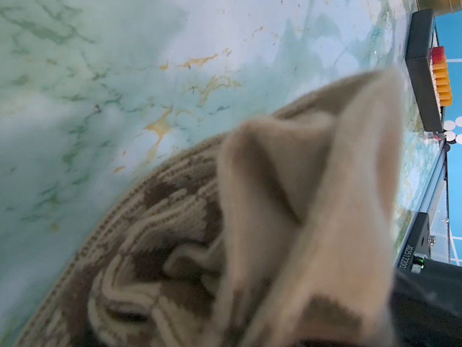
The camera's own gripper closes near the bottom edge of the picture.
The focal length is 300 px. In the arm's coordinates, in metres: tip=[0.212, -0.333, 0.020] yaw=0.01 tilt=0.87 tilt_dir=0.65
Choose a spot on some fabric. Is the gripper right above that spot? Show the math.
Fabric: at (182, 301)
Where the gripper would land: (168, 311)
Error right in the image ~ -0.023 m (as if seen from straight overhead; perspective puts the point's pixel right of the landing spot)
Error up in the image ~ 0.021 m
Image right, in the arm's axes = (cos(yaw), sin(yaw)) = (cos(0.01), sin(0.01)) = (1.000, 0.010)
Image up, in the arm's axes = (-sin(yaw), cos(yaw)) = (-0.010, 1.000)
Move = error right * image right + error up * image up = -0.023 * (1.000, 0.010) + 0.021 * (-0.010, 1.000) = (-0.023, 0.021) m
New position = tip + move = (0.212, -0.333) + (-0.023, 0.021) = (0.189, -0.312) m
Length of the move = sqrt((-0.023)**2 + 0.021**2) = 0.031 m
Lined up (within 0.02 m)? 0.031 >= 0.02, so no
